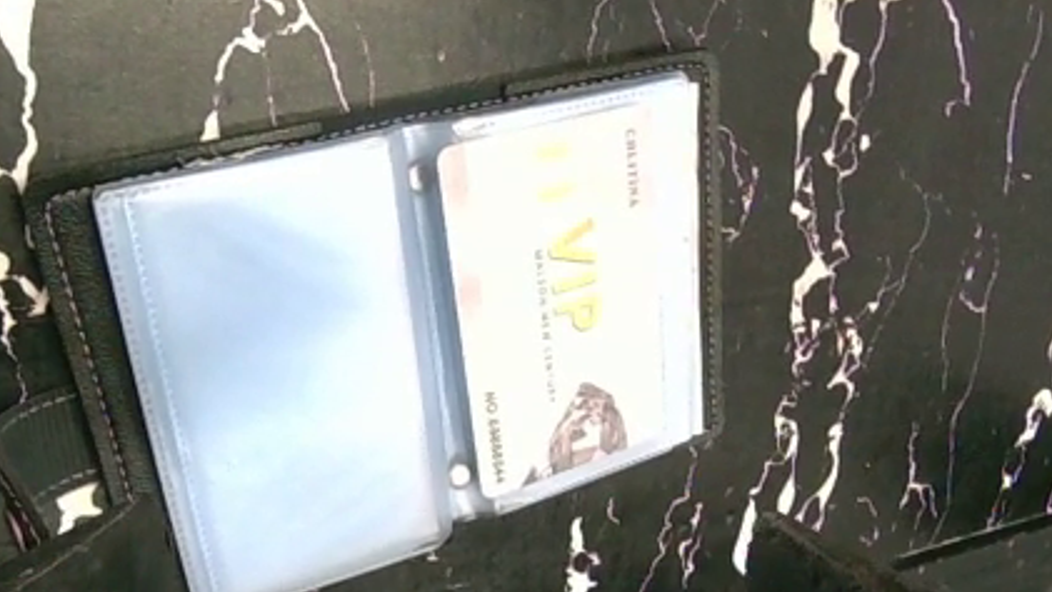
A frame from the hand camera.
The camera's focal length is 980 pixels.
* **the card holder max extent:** 15.4 centimeters
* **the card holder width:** 9.6 centimeters
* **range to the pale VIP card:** 22.1 centimeters
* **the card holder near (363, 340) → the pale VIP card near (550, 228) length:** 5.0 centimeters
